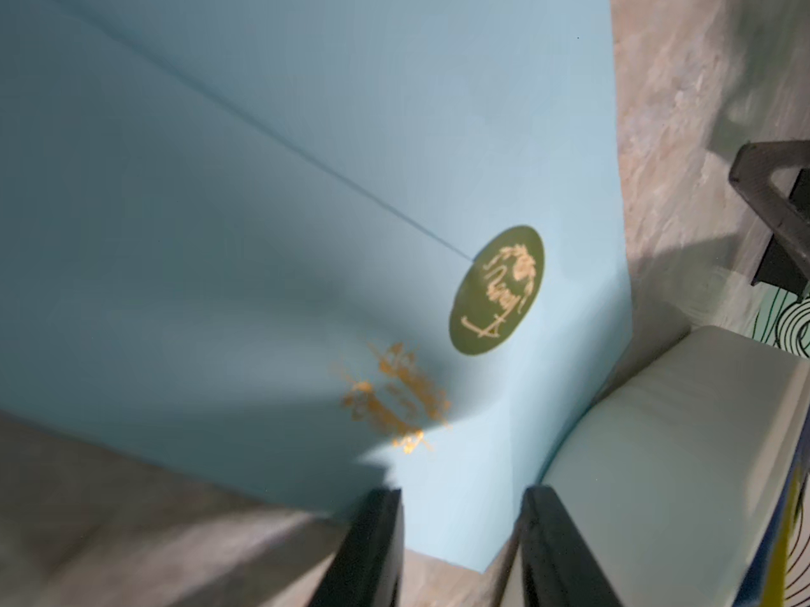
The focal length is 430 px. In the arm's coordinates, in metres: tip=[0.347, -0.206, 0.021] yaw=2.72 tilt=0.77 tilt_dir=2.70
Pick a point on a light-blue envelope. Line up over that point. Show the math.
Light-blue envelope: pixel (189, 137)
Where the gripper would land: (423, 465)
Offset right in the image: about -0.031 m
Offset up in the image: about 0.079 m
Image right, in the arm's axes = (cos(yaw), sin(yaw)) = (cos(2.72), sin(2.72)) = (-0.912, 0.409)
Image up, in the arm's axes = (-sin(yaw), cos(yaw)) = (-0.409, -0.912)
Move = offset right * image right + offset up * image up = -0.031 * (-0.912, 0.409) + 0.079 * (-0.409, -0.912) = (-0.004, -0.085) m
Target = tip + move = (0.347, -0.206) + (-0.004, -0.085) = (0.343, -0.291) m
Length of the move = sqrt((-0.004)^2 + (-0.085)^2) = 0.085 m
Lined up before the move (within 0.02 m)? 0.085 >= 0.02, so no
